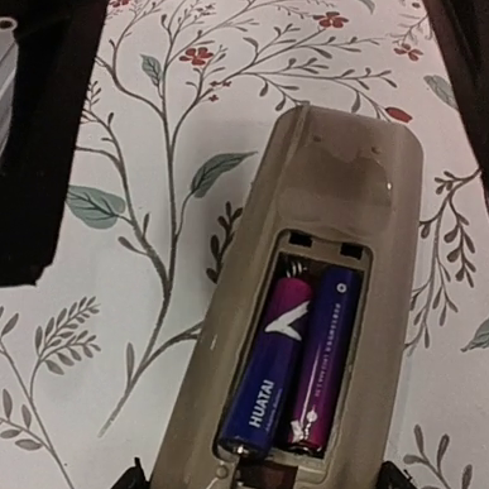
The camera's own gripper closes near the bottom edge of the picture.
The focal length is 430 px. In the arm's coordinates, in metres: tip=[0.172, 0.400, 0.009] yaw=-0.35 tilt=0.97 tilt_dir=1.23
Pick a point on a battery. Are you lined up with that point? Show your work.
Battery: pixel (250, 422)
Spot straight below the gripper: (260, 485)
Gap right in the picture ≈ -0.001 m
Gap up in the picture ≈ 0.012 m
Picture right, in the arm's axes = (cos(yaw), sin(yaw)) = (cos(-0.35), sin(-0.35)) = (0.939, -0.343)
Picture up, in the arm's axes = (-sin(yaw), cos(yaw)) = (0.343, 0.939)
Move = gap right * picture right + gap up * picture up = -0.001 * (0.939, -0.343) + 0.012 * (0.343, 0.939) = (0.003, 0.012) m
Goal = tip + move = (0.172, 0.400) + (0.003, 0.012) = (0.175, 0.412) m
Distance to move = sqrt(0.003^2 + 0.012^2) = 0.012 m
Lined up (within 0.02 m)? 0.012 < 0.02, so yes
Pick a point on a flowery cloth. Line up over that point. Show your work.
Flowery cloth: pixel (66, 368)
Spot straight below the gripper: (260, 485)
Gap right in the picture ≈ -0.055 m
Gap up in the picture ≈ 0.030 m
Picture right, in the arm's axes = (cos(yaw), sin(yaw)) = (cos(-0.35), sin(-0.35)) = (0.939, -0.343)
Picture up, in the arm's axes = (-sin(yaw), cos(yaw)) = (0.343, 0.939)
Move = gap right * picture right + gap up * picture up = -0.055 * (0.939, -0.343) + 0.030 * (0.343, 0.939) = (-0.041, 0.047) m
Goal = tip + move = (0.172, 0.400) + (-0.041, 0.047) = (0.131, 0.447) m
Distance to move = sqrt((-0.041)^2 + 0.047^2) = 0.062 m
Lined up before moving (within 0.02 m)? 0.062 >= 0.02, so no
